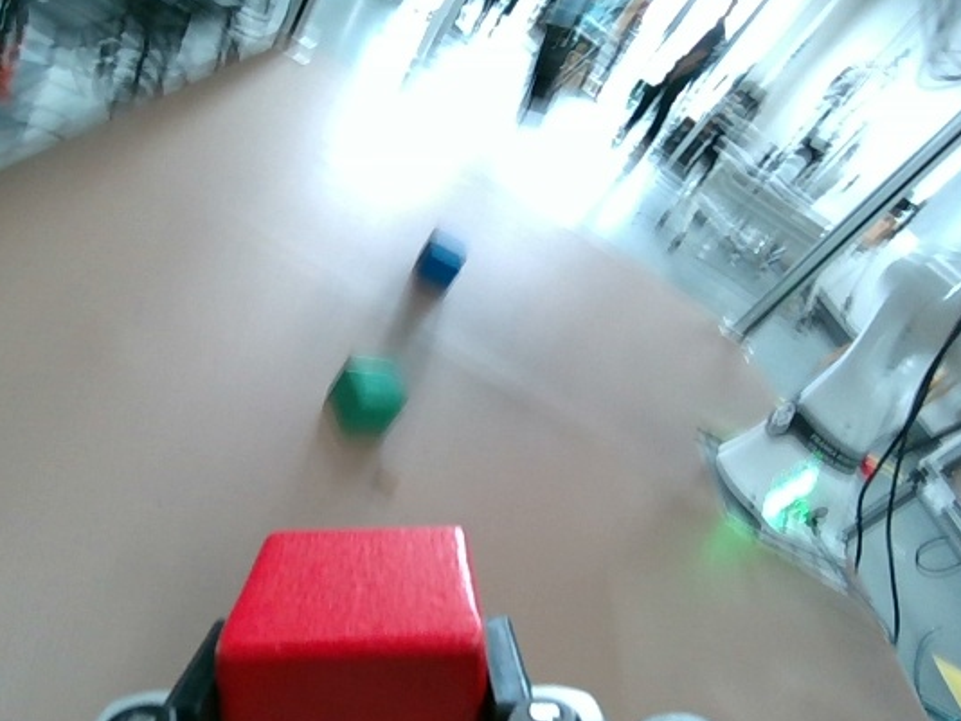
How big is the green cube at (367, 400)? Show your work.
Real span ≈ 7.3 cm
Endpoints: (367, 356), (367, 434)
Apparent span = 434 - 356 = 78 px
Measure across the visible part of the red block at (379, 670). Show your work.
Real span ≈ 4.8 cm
Endpoints: (216, 670), (486, 670)
Apparent span = 486 - 216 = 270 px
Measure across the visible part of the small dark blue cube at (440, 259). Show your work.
Real span ≈ 7.0 cm
Endpoints: (429, 282), (452, 238)
Apparent span = √((452 - 429)² + (282 - 238)²) = 50 px
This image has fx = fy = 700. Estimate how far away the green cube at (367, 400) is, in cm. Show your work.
Distance from the camera = focal length · real span / apparent span = 700 · 7.3 / 78 = 65.5 cm
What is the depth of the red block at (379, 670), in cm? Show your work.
Distance from the camera = focal length · real span / apparent span = 700 · 4.8 / 270 = 12.4 cm
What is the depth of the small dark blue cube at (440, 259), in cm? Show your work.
Distance from the camera = focal length · real span / apparent span = 700 · 7.0 / 50 = 98.0 cm
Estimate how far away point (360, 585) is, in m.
0.142
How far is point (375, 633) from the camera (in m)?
0.126
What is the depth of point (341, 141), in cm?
121.0
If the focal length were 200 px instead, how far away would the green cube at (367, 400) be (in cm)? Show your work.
Distance from the camera = focal length · real span / apparent span = 200 · 7.3 / 78 = 18.7 cm
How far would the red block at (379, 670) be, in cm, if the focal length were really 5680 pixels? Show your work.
Distance from the camera = focal length · real span / apparent span = 5680 · 4.8 / 270 = 101.0 cm
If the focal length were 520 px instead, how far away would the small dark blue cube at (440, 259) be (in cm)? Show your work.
Distance from the camera = focal length · real span / apparent span = 520 · 7.0 / 50 = 72.8 cm
